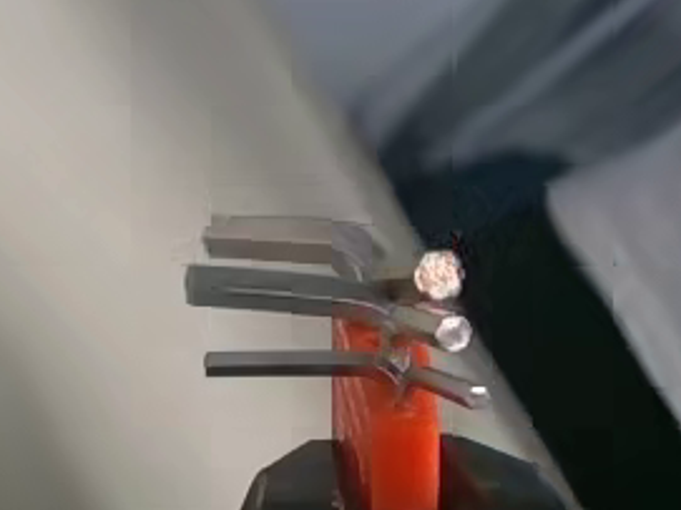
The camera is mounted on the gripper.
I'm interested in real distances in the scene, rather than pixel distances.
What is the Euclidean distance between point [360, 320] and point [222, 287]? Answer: 1.3 cm
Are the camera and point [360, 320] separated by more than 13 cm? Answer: no
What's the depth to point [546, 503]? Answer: 8.1 cm
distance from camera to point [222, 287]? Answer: 9.1 cm
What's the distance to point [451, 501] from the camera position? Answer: 8.1 cm
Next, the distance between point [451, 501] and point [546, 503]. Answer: 0.8 cm
